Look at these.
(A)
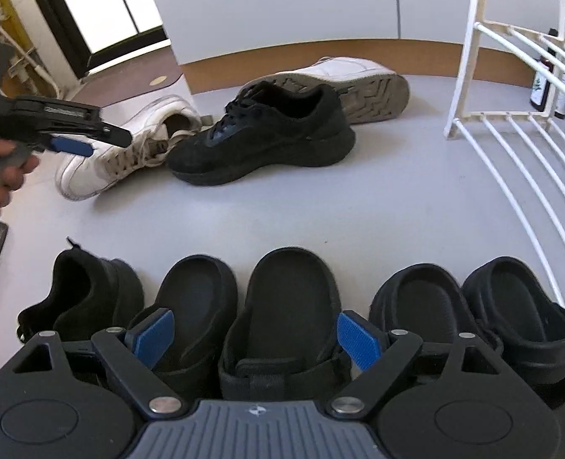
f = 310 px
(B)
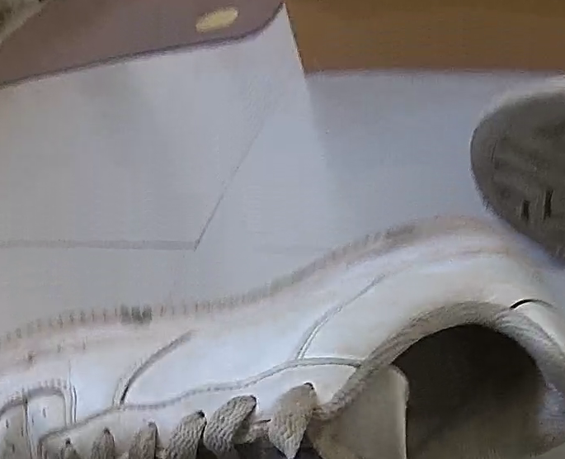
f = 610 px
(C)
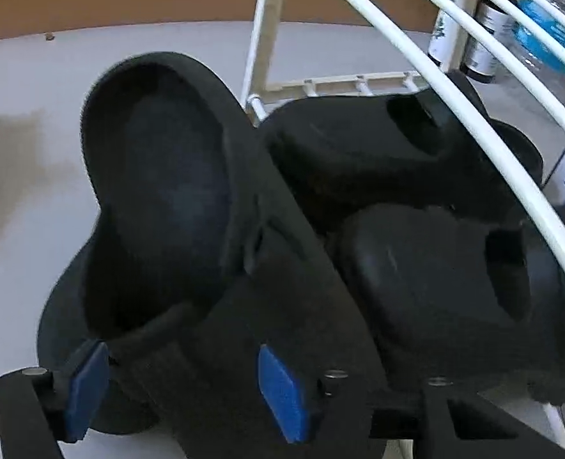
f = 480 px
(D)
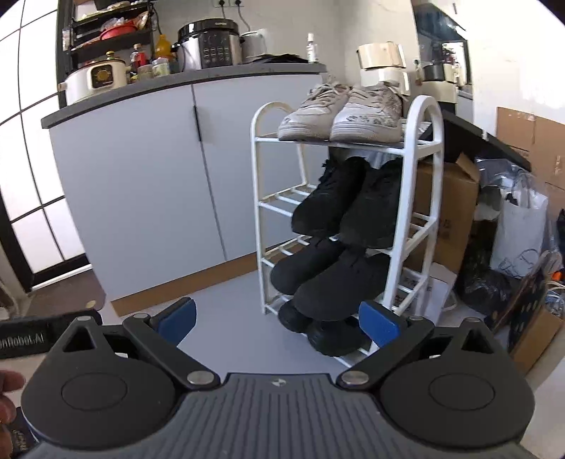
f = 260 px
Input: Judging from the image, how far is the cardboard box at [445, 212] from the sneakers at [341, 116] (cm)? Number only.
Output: 52
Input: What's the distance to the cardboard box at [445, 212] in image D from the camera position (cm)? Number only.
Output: 67
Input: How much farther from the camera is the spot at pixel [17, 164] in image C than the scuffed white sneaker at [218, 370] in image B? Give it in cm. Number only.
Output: 23
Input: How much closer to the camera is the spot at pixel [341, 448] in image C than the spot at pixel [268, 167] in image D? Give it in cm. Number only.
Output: 80
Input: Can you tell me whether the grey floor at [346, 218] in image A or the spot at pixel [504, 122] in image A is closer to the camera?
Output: grey floor at [346, 218] in image A
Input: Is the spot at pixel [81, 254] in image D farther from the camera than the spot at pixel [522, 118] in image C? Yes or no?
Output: Yes
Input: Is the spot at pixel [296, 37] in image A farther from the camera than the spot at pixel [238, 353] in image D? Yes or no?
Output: No
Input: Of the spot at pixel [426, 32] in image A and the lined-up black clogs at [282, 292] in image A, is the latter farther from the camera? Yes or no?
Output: No
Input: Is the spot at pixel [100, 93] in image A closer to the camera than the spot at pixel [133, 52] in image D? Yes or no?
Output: No
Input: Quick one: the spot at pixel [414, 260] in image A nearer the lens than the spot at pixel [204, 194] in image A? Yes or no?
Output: Yes
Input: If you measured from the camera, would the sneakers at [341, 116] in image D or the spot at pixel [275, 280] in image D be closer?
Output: sneakers at [341, 116] in image D
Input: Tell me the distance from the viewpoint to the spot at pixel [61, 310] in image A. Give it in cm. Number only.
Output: 29
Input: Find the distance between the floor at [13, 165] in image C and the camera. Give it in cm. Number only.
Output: 40
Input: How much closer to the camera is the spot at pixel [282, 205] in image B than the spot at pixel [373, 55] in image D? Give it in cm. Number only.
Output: 36
